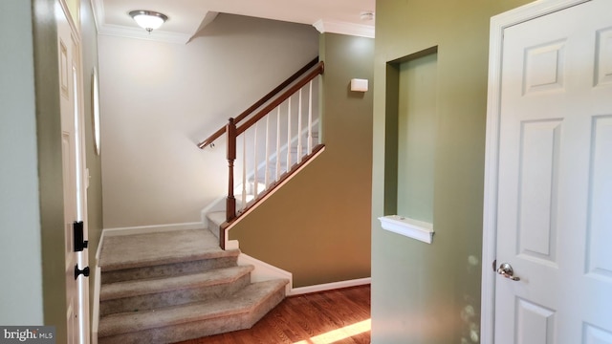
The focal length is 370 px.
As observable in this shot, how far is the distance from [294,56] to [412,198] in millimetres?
2823

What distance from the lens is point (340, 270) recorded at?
392 centimetres

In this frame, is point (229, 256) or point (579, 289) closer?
point (579, 289)

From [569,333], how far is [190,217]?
3654 millimetres

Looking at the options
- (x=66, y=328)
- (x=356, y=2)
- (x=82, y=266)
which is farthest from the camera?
(x=356, y=2)

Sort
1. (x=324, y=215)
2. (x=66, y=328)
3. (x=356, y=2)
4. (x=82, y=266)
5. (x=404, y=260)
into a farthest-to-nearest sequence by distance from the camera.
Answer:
(x=324, y=215), (x=356, y=2), (x=404, y=260), (x=82, y=266), (x=66, y=328)

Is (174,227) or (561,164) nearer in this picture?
(561,164)

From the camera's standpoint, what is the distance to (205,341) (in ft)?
9.32

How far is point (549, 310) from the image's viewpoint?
1.47 meters

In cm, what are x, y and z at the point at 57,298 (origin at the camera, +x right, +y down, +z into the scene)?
(-72, 37, 109)

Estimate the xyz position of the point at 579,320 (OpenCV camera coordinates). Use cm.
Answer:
(100, 54, 137)

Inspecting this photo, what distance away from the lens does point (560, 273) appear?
4.68 feet

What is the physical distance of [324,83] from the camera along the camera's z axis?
3.71 meters

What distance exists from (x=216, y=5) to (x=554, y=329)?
3104mm

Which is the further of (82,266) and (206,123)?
(206,123)

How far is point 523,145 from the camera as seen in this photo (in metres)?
1.55

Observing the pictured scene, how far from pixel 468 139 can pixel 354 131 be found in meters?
2.08

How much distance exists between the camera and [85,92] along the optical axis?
7.50 ft

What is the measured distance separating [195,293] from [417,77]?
2.38 m

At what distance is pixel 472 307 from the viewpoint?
5.94 ft

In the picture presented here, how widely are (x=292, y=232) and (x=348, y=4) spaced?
213 centimetres

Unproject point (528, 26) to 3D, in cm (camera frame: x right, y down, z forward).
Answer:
(90, -59, 152)

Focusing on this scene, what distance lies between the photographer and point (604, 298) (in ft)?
4.23
